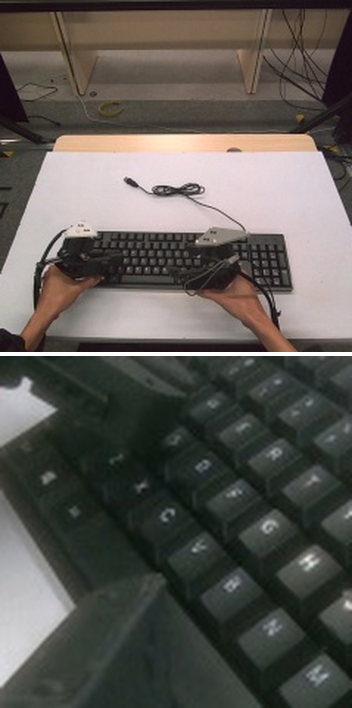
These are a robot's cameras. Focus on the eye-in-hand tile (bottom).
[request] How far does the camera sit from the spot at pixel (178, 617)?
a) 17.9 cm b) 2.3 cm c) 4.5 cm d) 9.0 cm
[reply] a)
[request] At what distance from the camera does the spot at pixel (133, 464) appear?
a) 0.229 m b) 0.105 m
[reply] a)
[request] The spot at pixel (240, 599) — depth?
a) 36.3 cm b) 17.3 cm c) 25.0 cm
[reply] b)
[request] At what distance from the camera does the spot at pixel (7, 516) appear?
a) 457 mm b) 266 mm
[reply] b)
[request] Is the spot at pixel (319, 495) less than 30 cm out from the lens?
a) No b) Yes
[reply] b)
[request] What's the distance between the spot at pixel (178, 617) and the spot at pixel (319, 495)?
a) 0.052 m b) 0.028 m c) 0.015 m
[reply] a)
